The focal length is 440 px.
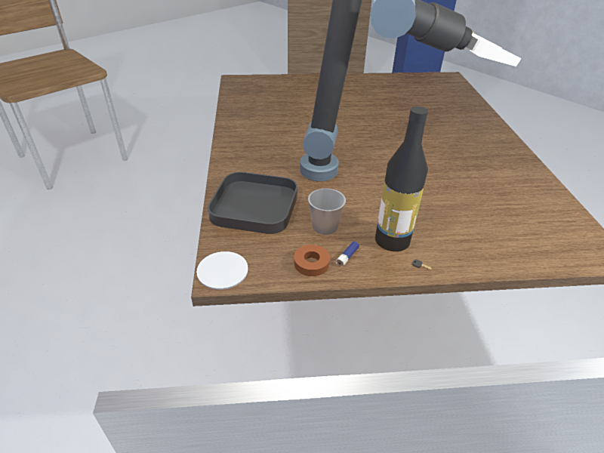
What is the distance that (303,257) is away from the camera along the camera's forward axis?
2.899 ft

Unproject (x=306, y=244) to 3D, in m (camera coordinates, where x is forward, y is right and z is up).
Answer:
(0.911, 0.010, -0.038)

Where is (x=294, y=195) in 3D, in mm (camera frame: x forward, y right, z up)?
(1022, -18, 71)

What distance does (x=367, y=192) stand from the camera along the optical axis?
1.089m

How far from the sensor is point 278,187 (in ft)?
3.577

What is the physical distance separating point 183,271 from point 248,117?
0.667m

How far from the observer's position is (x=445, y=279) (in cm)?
87.1

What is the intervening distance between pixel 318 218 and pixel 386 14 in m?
0.401

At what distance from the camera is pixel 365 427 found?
0.445 meters

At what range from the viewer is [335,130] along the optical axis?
1.084 meters

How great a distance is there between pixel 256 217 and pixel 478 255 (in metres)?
0.485

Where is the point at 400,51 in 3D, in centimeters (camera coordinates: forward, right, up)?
(206.3, 45.9, 81.5)

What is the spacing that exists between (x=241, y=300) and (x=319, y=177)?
0.405 m

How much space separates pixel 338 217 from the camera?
3.079 feet

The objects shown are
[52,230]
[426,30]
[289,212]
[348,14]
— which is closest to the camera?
[426,30]

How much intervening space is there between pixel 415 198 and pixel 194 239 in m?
1.198

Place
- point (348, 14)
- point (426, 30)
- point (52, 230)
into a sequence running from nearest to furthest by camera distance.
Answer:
point (426, 30)
point (348, 14)
point (52, 230)

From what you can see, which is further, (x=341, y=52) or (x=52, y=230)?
(x=52, y=230)

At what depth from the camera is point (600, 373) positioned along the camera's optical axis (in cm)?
42.3

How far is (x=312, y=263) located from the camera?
871 millimetres

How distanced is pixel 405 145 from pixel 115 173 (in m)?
1.787

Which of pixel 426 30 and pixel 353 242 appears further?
pixel 353 242
